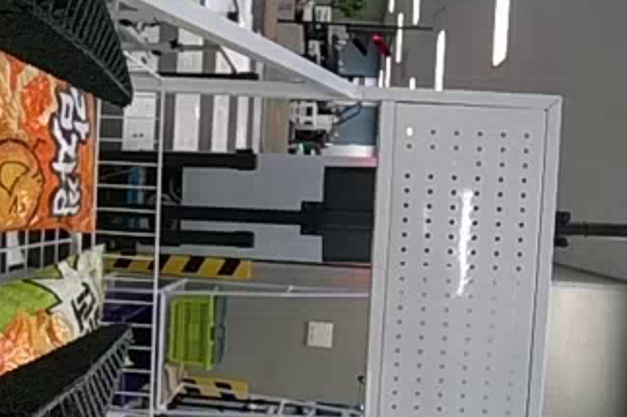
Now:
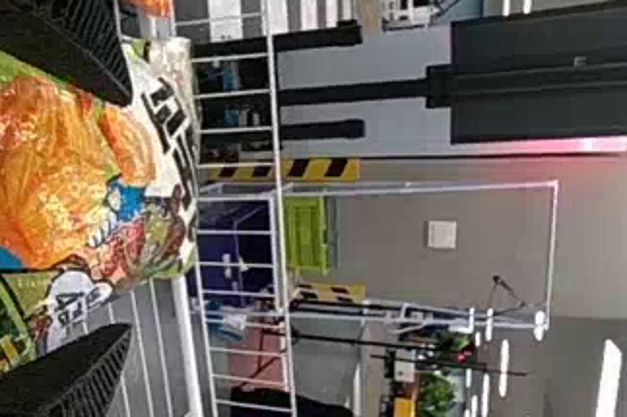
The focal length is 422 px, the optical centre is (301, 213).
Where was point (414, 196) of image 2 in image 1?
[295, 299]
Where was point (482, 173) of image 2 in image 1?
[355, 281]
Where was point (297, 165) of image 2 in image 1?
[193, 262]
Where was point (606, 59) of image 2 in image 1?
hidden
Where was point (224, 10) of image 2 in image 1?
[139, 122]
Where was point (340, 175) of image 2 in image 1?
[232, 274]
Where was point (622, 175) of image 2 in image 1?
hidden
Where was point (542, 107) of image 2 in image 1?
hidden
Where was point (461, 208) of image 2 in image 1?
[337, 312]
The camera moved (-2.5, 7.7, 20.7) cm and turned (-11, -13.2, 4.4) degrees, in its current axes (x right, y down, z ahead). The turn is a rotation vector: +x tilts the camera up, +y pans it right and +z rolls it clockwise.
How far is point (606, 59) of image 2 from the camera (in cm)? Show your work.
In image 1: hidden, so can't triangulate
Estimated depth ≈ 104.9 cm
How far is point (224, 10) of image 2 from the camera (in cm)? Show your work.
In image 1: (139, 122)
Lens distortion: small
Corrected for the turn = (139, 122) rotated by (11, 13.2, -4.4) degrees = (228, 50)
Shift in y = 50 − 10 = 40 px
Pixels from centre = 50 − 213 = -163 px
Depth = (focal length × move down − pixels from centre × move ahead) / shift = (422 × 7.7 − (-163) × 20.7) / 40 = (3249.4 − (-3374.1)) / 40 = 6623.5 / 40 = 165.6 cm
